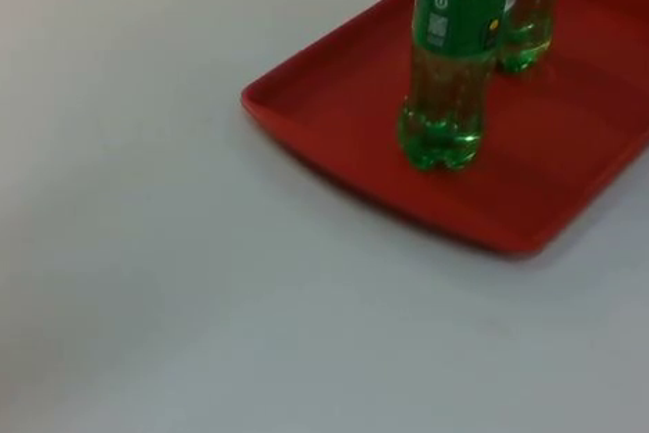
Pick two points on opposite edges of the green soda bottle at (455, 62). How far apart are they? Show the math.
True size ≈ 5.1 cm
Opposite edges: (412, 56), (492, 68)
Size in pixels = √((492 - 412)² + (68 - 56)²) = 81 px
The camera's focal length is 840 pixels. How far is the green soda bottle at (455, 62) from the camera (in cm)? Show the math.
Distance = focal length · true size / size in pixels = 840 · 5.1 / 81 = 52.9 cm
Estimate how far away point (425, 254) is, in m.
0.552
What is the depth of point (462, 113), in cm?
56.8
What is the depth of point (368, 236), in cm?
56.4
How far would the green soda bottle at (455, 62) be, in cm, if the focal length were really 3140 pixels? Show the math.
Distance = focal length · true size / size in pixels = 3140 · 5.1 / 81 = 197.7 cm
